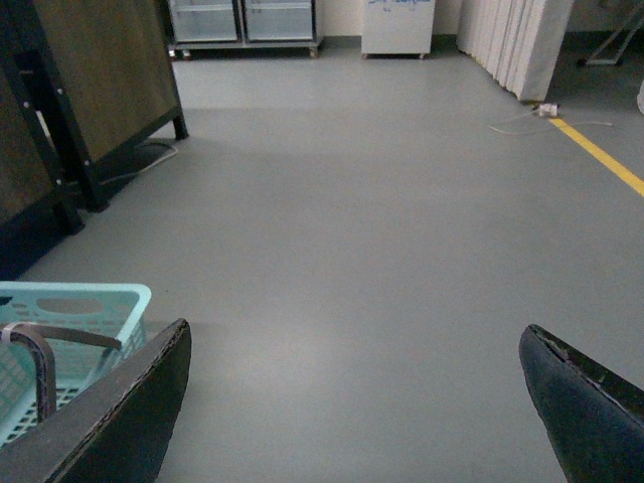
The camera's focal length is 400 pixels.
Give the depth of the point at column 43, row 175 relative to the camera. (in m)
1.012 m
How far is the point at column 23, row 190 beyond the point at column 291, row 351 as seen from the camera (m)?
0.198 m
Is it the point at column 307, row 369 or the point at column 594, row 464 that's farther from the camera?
The point at column 307, row 369
